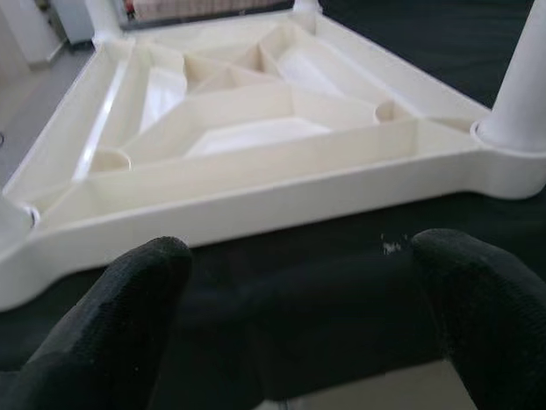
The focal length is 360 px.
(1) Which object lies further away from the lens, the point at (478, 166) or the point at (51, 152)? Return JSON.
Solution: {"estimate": "point at (51, 152)"}
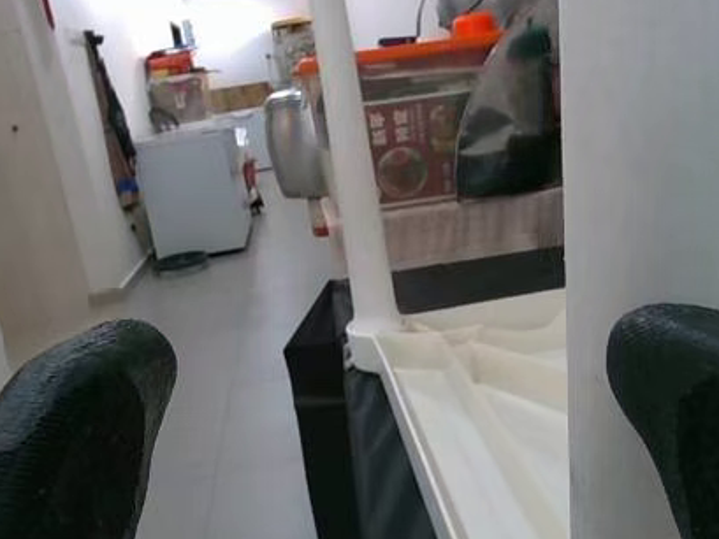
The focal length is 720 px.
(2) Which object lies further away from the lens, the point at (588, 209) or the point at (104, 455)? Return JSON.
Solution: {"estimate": "point at (588, 209)"}
